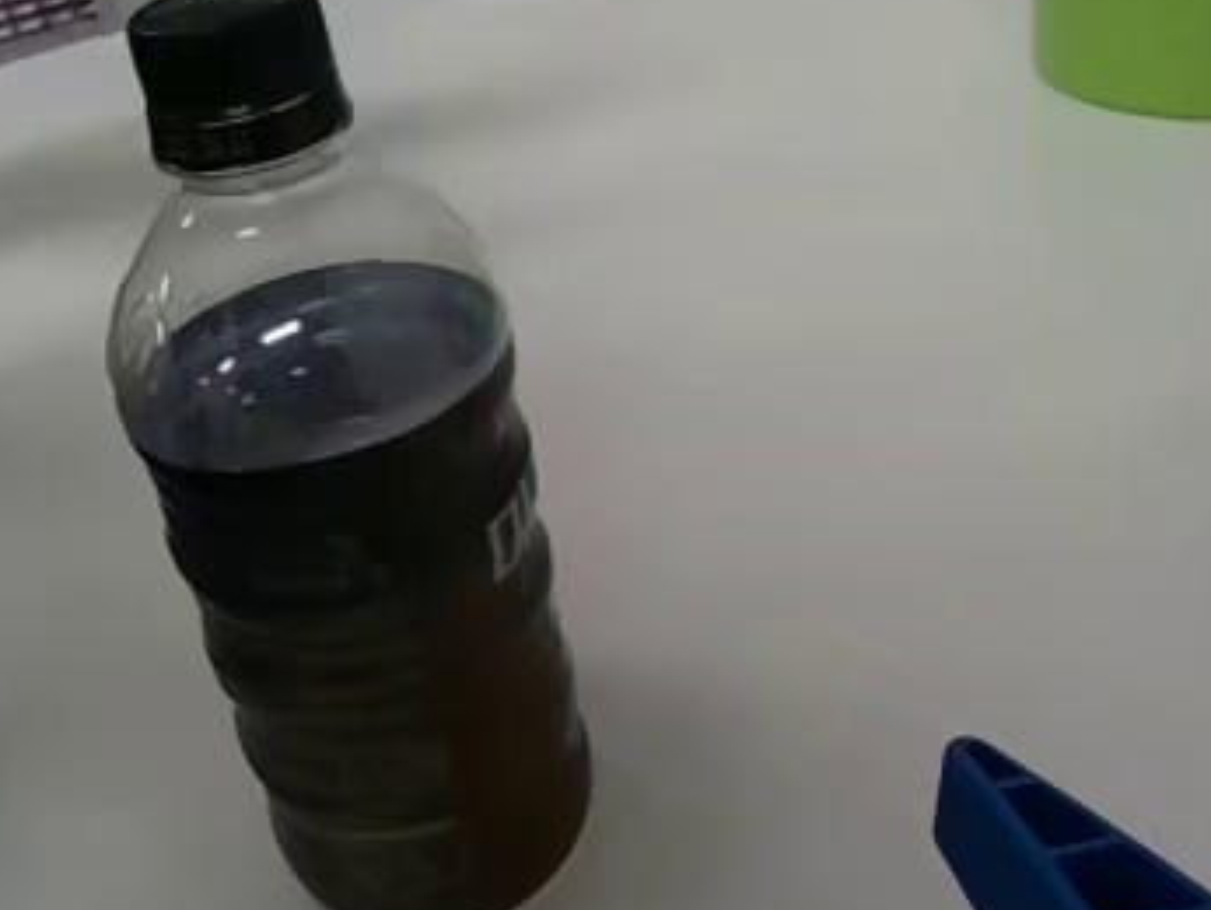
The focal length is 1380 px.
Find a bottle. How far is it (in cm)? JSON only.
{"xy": [316, 390], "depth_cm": 21.0}
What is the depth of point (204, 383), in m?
0.212
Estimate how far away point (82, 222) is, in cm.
64.3
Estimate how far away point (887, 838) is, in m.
0.275
